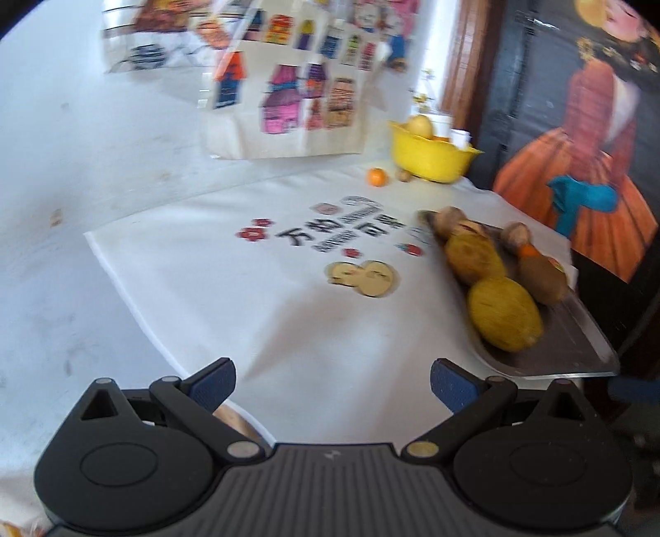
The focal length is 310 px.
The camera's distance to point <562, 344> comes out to 25 centimeters.
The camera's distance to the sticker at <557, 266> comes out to 28 centimeters.
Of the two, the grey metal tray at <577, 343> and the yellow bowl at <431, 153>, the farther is the yellow bowl.
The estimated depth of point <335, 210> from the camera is 41 centimeters.
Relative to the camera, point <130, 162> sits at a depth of 28 centimeters.
